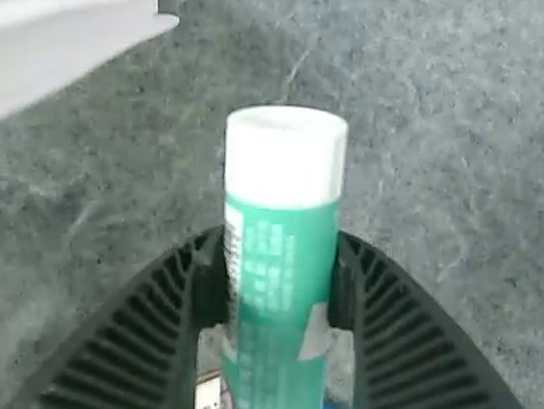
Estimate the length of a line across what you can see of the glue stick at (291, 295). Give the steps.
Actual size ≈ 1.9 cm
Endpoints: (229, 294), (327, 296)
Size in the image = √((327 - 229)² + (296 - 294)²) = 98 px
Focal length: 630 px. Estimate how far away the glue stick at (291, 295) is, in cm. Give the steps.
Depth = focal length · actual size / size in the image = 630 · 1.9 / 98 = 12.2 cm
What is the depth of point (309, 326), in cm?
12.2
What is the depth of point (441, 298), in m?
0.252
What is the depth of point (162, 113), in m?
0.268
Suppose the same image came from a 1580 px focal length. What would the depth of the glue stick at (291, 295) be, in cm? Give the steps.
Depth = focal length · actual size / size in the image = 1580 · 1.9 / 98 = 30.6 cm
